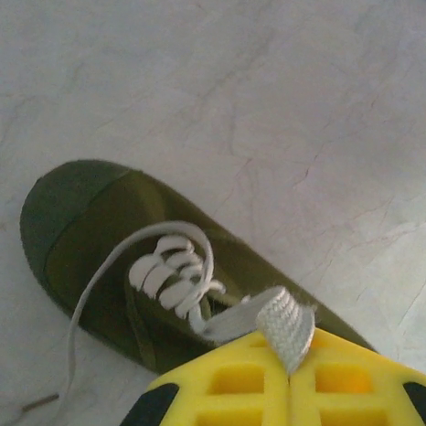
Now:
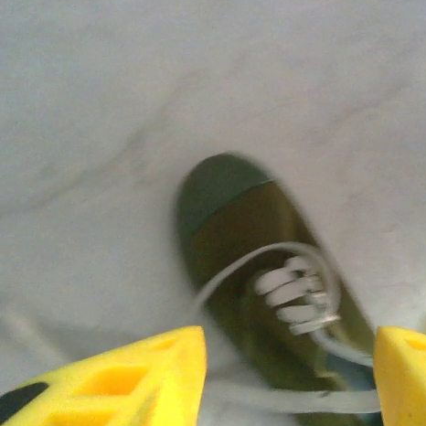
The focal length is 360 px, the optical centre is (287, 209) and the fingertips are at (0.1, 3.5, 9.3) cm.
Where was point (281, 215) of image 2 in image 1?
[144, 201]
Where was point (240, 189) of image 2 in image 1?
[95, 191]
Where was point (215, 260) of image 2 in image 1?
[80, 273]
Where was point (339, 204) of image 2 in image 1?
[233, 174]
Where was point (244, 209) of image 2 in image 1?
[102, 210]
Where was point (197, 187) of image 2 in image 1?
[44, 204]
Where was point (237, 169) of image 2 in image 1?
[89, 172]
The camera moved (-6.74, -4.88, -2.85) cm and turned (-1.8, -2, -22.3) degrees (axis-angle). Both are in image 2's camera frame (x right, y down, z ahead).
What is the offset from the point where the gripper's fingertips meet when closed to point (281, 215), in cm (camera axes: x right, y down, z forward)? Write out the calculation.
Same point in image 1: (144, 201)
Lens distortion: small
Without the rotation = (144, 201) rotated by (1.8, 2, 22.3) degrees = (173, 139)
Shift in x = 173 − 281 = -108 px
Pixels from centre = 173 − 287 = -114 px
Depth = (focal length × move right − pixels from centre × move ahead) / shift = (360 × (-6.74) − (-114) × (-2.85)) / (-108) = (-2426.4 − 324.9) / (-108) = -2751.3 / (-108) = 25.5 cm
Right of the camera = (x − centre x) × depth / focal length = (281 − 287) × 25.5 / 360 = -0.4 cm
Down from the camera = (y − centre y) × depth / focal length = (215 − 209) × 25.5 / 360 = 0.4 cm
Offset = (right, down, depth) − fingertips = (-0.4, 0.4, 25.5) − (0.1, 3.5, 9.3) = (-0.5, -3.1, 16.2) cm
Would the fingertips close on that exact spot? no
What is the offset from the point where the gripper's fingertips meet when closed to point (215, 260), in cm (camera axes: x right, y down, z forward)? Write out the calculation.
Same point in image 1: (80, 273)
Lens distortion: small
Without the rotation = (80, 273) rotated by (1.8, 2, 22.3) degrees = (90, 182)
Shift in x = 90 − 215 = -125 px
Pixels from centre = 90 − 287 = -197 px
Depth = (focal length × move right − pixels from centre × move ahead) / shift = (360 × (-6.74) − (-197) × (-2.85)) / (-125) = (-2426.4 − 561.45) / (-125) = -2987.85 / (-125) = 23.9 cm
Right of the camera = (x − centre x) × depth / focal length = (215 − 287) × 23.9 / 360 = -4.8 cm
Down from the camera = (y − centre y) × depth / focal length = (260 − 209) × 23.9 / 360 = 3.4 cm
Offset = (right, down, depth) − fingertips = (-4.8, 3.4, 23.9) − (0.1, 3.5, 9.3) = (-4.9, -0.1, 14.6) cm
Would the fingertips close on that exact spot? no
